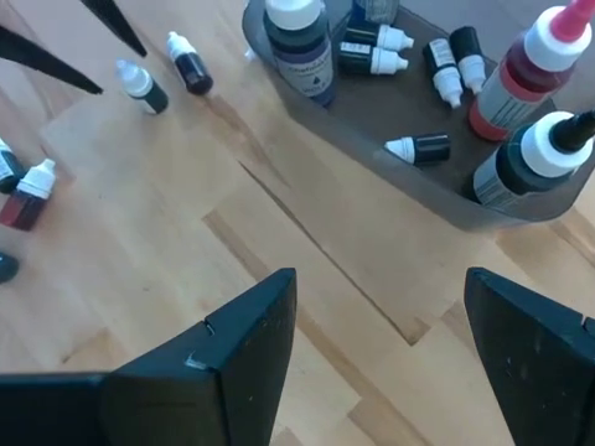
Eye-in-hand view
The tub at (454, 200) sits 22 centimeters from the camera.
